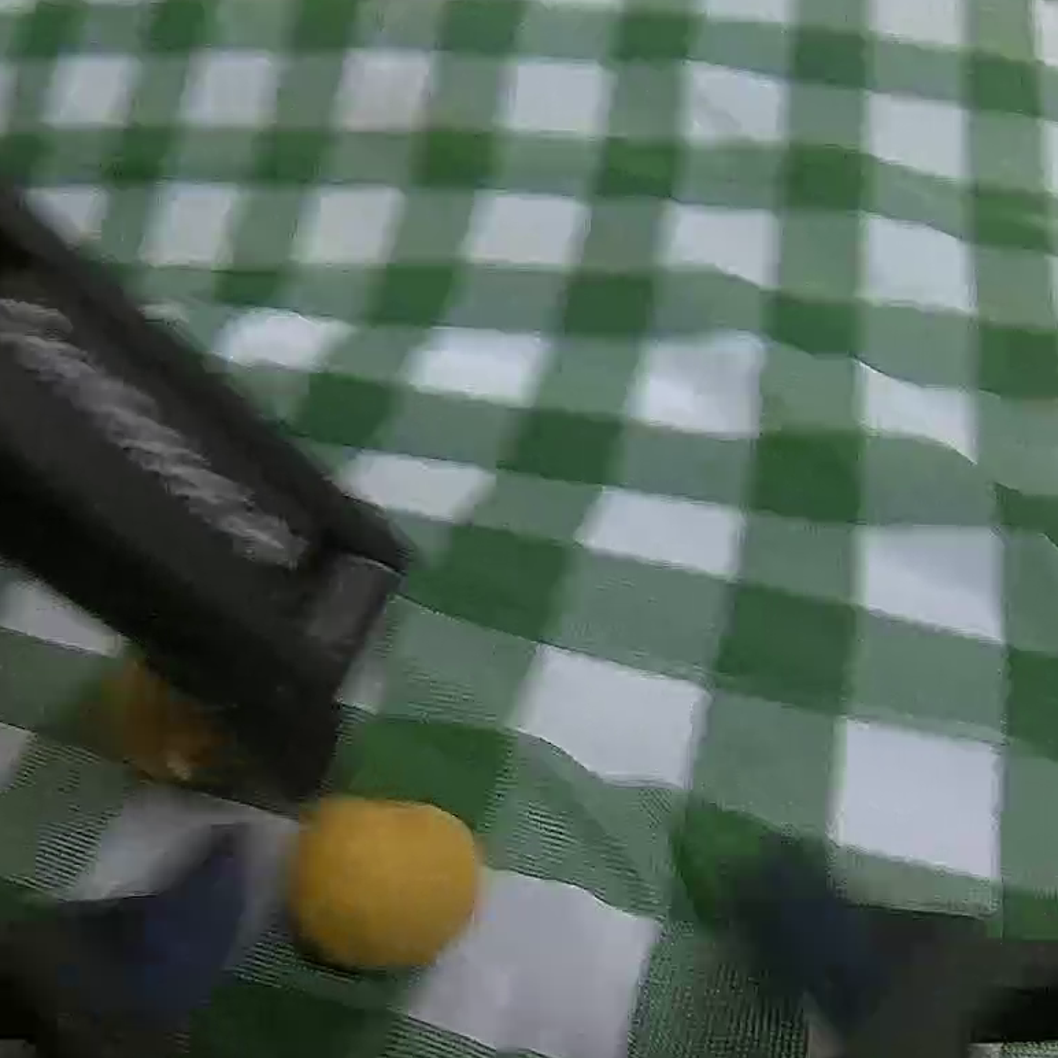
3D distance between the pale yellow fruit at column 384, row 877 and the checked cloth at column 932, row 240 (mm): 244
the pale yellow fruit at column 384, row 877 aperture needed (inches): 1.1
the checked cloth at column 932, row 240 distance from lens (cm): 27.2
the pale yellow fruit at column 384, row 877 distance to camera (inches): 5.5
